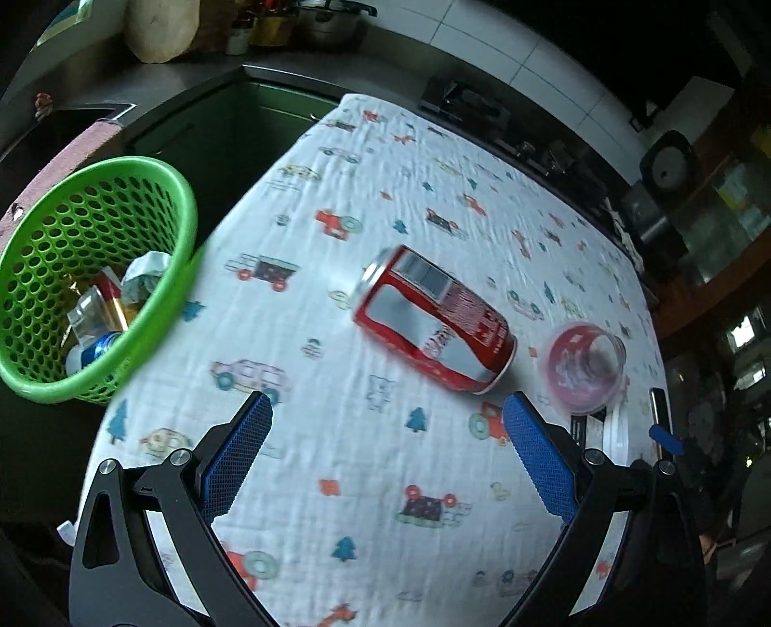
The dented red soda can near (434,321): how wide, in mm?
About 64mm
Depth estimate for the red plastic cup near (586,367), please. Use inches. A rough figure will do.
About 9in
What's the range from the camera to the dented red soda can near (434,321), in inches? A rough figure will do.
About 7in
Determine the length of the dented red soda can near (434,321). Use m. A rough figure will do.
About 0.11m
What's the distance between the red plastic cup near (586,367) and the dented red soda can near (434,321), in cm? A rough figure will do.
About 18cm
